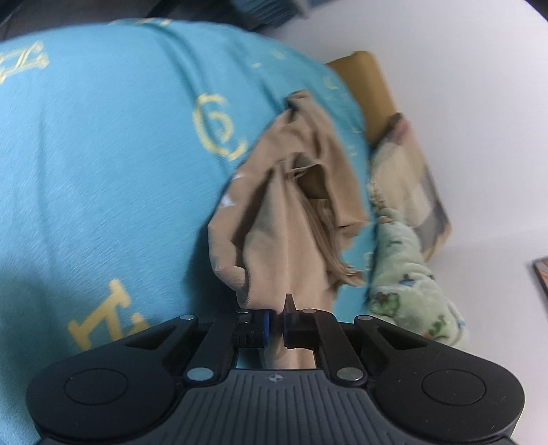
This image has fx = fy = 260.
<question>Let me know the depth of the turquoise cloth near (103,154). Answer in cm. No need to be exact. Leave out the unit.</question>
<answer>13</answer>
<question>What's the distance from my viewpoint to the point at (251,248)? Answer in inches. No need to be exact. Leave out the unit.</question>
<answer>7</answer>
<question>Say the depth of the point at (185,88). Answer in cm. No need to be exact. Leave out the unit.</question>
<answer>20</answer>
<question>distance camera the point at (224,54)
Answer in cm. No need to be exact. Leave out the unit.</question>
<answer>25</answer>
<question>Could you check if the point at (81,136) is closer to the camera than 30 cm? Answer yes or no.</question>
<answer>Yes.</answer>
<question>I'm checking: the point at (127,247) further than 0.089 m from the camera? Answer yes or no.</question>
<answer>Yes.</answer>
